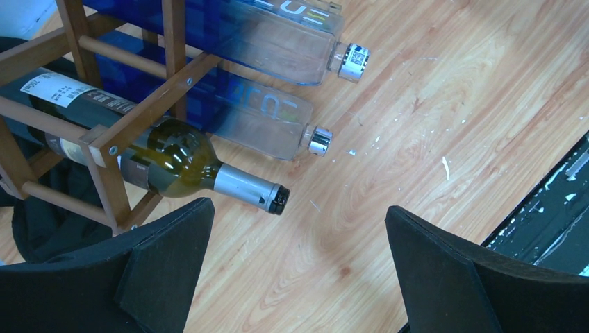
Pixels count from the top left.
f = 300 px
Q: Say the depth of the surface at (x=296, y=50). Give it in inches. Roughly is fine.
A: 11 inches.
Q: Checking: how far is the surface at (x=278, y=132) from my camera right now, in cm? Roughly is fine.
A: 35 centimeters.
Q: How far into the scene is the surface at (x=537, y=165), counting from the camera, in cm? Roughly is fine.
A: 42 centimeters.
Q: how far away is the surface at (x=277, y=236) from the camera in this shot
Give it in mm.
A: 438 millimeters.
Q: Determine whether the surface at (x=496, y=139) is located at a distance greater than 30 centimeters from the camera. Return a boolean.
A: True
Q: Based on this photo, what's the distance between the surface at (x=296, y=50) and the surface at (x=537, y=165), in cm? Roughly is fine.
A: 39 centimeters.
